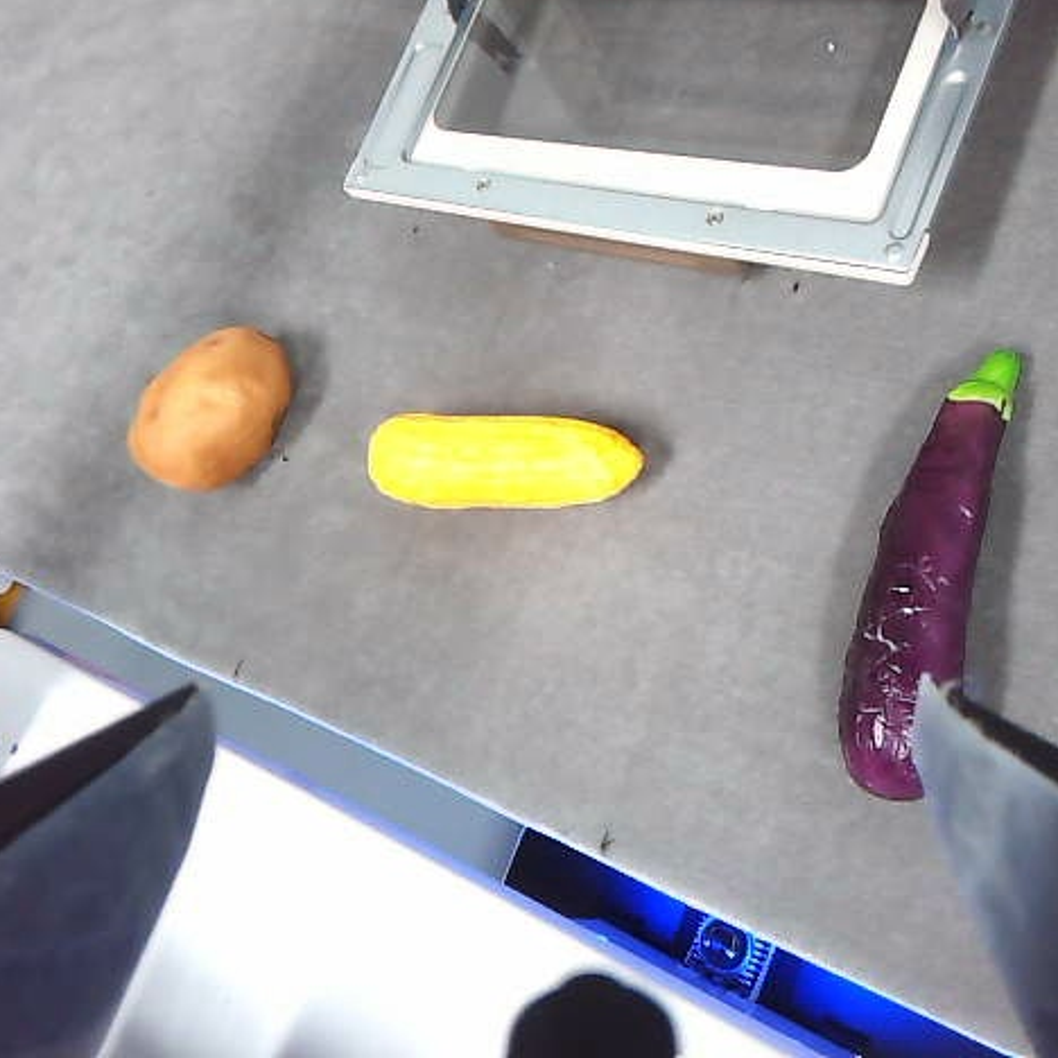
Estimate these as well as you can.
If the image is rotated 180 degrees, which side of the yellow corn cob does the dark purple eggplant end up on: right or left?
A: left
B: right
A
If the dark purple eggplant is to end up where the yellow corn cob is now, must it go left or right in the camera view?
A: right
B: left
B
